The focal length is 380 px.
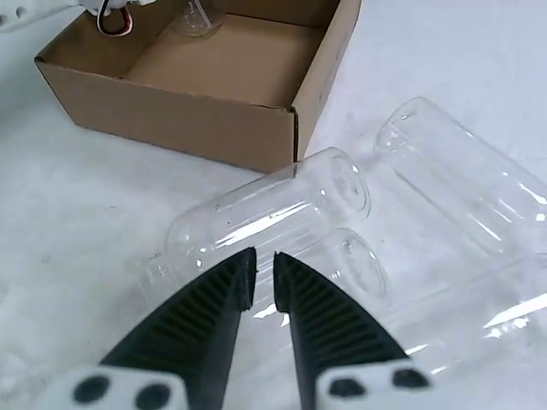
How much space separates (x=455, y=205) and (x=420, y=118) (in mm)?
71

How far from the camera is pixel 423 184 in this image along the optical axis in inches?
9.22

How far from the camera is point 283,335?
0.18m

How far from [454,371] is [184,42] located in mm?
301

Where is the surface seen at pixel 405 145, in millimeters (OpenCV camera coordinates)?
(80, -39, 251)

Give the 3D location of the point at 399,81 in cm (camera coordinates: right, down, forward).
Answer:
(8.8, -9.2, 28.9)

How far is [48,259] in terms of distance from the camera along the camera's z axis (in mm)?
199

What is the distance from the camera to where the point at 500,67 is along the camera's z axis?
1.009 feet

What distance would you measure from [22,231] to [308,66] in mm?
226

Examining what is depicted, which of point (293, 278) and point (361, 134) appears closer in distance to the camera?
point (293, 278)

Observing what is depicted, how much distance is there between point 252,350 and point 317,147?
5.17 inches

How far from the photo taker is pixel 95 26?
265 millimetres

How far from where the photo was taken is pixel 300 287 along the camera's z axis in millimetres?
115

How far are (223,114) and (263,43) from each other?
143 millimetres

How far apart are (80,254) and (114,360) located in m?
0.14

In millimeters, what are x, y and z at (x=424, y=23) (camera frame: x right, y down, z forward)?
(125, -160, 340)

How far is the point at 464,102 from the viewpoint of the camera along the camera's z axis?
28.0cm

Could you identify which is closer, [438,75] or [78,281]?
[78,281]

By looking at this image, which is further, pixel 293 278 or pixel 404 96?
pixel 404 96

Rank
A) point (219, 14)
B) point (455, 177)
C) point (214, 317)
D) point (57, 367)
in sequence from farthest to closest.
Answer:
point (219, 14) > point (455, 177) > point (57, 367) > point (214, 317)

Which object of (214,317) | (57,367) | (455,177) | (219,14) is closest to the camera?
(214,317)

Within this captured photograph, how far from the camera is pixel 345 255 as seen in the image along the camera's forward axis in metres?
0.20

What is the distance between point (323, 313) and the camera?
3.99 inches
